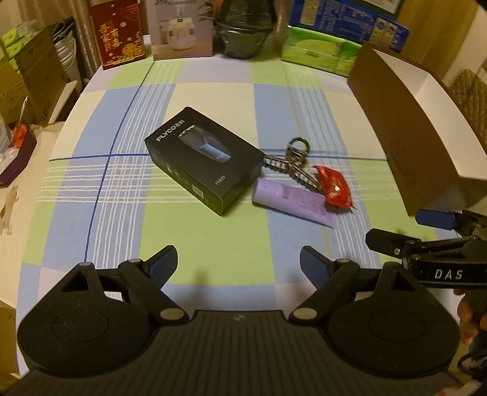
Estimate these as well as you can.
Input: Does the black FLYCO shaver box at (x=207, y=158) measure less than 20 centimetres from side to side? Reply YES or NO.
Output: YES
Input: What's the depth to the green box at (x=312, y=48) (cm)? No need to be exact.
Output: Close to 40 centimetres.
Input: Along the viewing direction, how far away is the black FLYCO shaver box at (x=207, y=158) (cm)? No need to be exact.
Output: Approximately 25 centimetres.
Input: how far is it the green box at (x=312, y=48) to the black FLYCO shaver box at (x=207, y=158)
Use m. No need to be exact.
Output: I'd say 0.37 metres.
